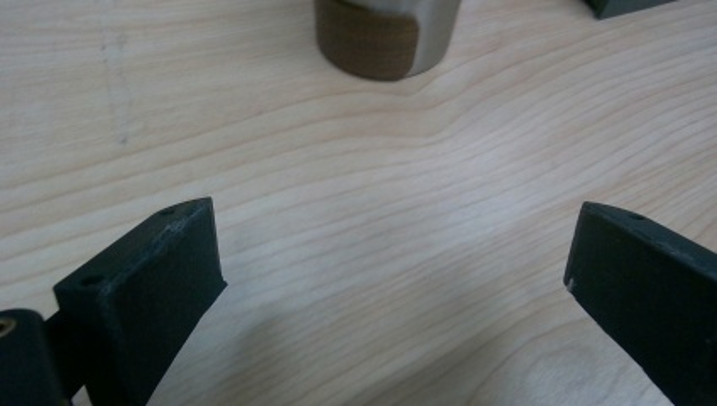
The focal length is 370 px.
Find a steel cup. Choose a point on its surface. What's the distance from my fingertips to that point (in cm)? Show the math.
Where the fingertips would meet: at (389, 227), depth: about 11.4 cm
Steel cup: at (384, 32), depth: about 14.8 cm
Forward = object depth - fingertip depth = 14.8 - 11.4 = 3.4 cm
Right of the fingertips: about 0.1 cm
Down from the fingertips: about -7.6 cm
Total distance = sqrt(forward^2 + right^2 + down^2) = sqrt(3.4^2 + 0.1^2 + (-7.6)^2) = 8.3 cm
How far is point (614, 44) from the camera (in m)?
0.19
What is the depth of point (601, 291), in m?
0.08
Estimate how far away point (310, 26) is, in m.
0.19
